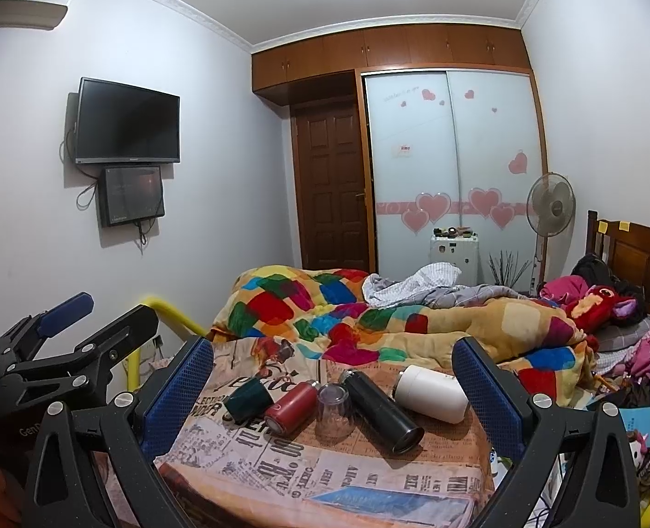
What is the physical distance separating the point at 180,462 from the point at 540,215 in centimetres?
202.2

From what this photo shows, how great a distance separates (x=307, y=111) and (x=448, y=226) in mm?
1945

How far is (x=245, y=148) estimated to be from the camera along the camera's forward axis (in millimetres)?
2272

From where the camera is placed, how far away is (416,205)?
2.158m

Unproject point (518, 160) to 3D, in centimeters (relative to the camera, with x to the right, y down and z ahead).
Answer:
(152.7, -81.2, 176.5)

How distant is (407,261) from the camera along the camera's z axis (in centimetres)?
228.2

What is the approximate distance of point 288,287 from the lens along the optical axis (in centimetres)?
115.1

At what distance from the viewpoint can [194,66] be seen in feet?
4.997

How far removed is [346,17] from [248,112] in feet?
4.069

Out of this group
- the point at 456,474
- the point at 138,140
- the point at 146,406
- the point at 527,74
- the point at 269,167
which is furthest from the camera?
the point at 269,167

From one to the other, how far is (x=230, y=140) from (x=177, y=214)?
0.847 metres

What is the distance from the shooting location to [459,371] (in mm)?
104

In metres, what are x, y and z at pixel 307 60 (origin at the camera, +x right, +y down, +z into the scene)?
(-0.158, -1.787, 2.047)

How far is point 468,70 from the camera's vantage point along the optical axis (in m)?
1.693

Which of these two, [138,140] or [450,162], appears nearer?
[138,140]

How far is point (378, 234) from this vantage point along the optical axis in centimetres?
231.5

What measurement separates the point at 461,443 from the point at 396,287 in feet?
2.935

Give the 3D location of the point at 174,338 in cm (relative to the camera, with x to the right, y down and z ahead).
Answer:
(-92.3, 46.0, 153.8)

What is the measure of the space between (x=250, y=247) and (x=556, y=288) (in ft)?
7.371

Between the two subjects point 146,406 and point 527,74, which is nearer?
point 146,406

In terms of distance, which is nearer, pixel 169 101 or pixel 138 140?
pixel 138 140

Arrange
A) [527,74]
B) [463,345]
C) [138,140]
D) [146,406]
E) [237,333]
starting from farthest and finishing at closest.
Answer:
1. [527,74]
2. [138,140]
3. [237,333]
4. [463,345]
5. [146,406]

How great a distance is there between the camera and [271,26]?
5.888 ft
